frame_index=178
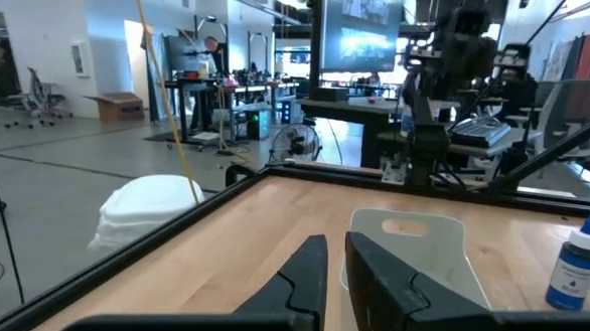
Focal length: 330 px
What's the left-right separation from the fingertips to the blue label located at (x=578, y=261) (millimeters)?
right 292mm
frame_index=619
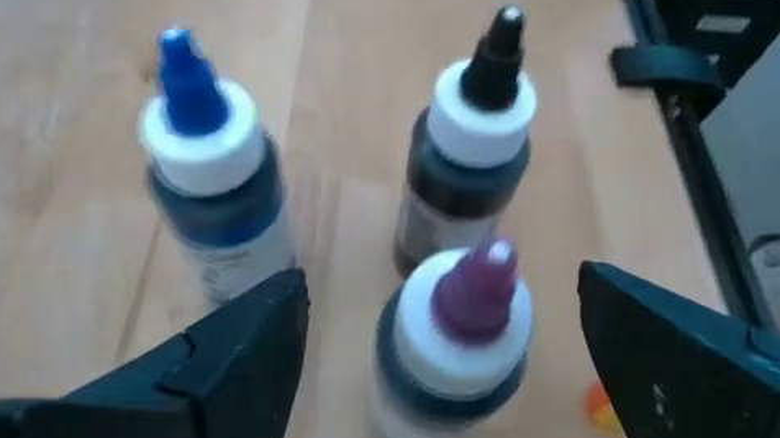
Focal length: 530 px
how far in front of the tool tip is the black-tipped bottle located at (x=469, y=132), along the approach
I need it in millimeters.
32mm
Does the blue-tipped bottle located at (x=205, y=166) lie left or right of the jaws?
left
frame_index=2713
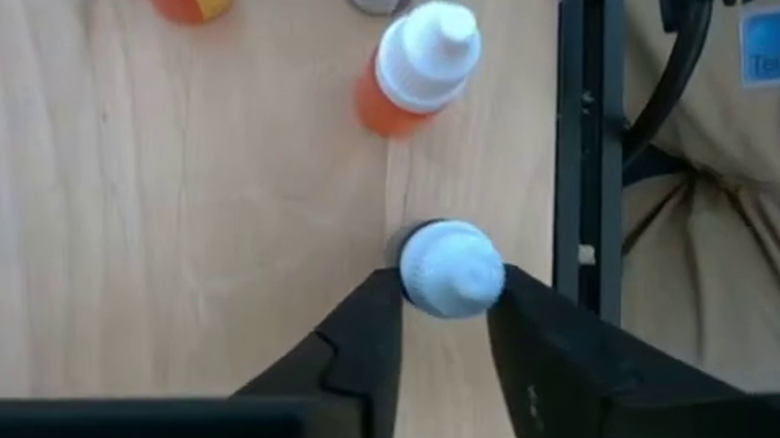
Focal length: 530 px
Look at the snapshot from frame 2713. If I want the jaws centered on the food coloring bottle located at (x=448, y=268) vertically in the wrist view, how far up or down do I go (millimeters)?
up 12mm
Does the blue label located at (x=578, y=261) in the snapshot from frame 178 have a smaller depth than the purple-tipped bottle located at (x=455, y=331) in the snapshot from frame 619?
nope
